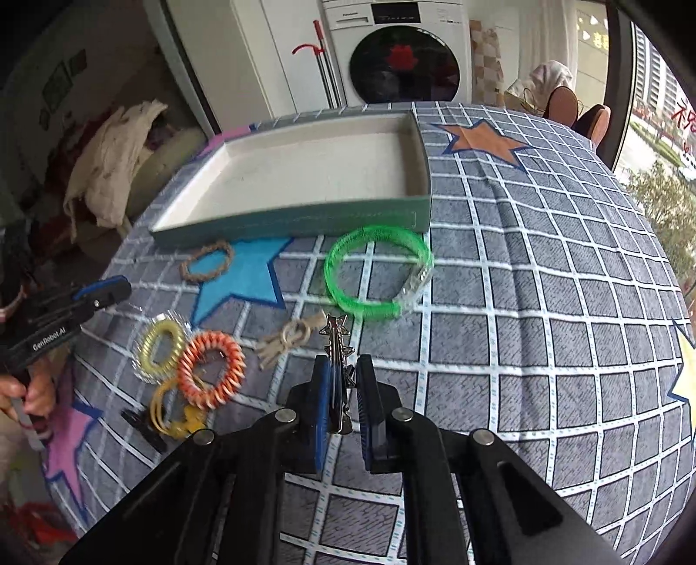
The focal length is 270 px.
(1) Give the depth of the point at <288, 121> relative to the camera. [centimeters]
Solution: ~41.1 cm
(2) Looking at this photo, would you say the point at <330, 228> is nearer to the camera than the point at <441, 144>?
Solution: Yes
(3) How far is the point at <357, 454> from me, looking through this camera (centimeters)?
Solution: ~12.5 cm
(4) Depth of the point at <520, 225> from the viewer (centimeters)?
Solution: ~18.3 cm
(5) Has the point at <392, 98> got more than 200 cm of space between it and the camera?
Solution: No
